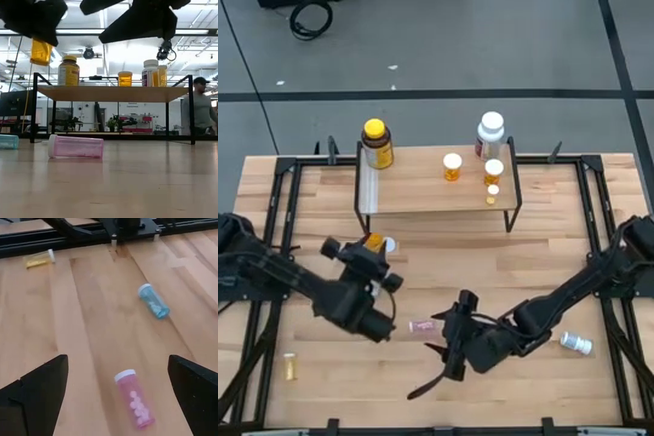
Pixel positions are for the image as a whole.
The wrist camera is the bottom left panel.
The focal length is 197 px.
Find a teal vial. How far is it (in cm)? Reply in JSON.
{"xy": [153, 301], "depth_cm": 32.6}
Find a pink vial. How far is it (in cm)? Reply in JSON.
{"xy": [134, 399], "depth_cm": 23.2}
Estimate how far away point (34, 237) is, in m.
0.466
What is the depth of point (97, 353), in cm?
28.0
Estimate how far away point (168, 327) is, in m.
0.307
